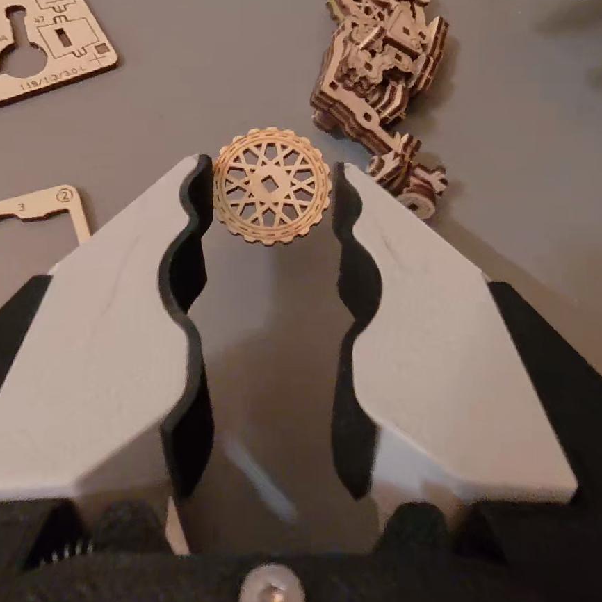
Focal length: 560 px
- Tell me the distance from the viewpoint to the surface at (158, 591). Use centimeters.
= 5.5
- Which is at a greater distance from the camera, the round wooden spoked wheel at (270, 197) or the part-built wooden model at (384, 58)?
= part-built wooden model
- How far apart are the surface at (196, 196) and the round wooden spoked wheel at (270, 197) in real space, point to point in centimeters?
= 3.9
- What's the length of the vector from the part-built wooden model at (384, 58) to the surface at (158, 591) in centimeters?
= 16.7
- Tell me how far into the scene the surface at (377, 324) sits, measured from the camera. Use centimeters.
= 8.7
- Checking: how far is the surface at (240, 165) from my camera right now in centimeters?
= 14.9
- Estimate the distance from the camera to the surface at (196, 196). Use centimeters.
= 11.3
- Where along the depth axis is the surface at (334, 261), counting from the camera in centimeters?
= 18.6
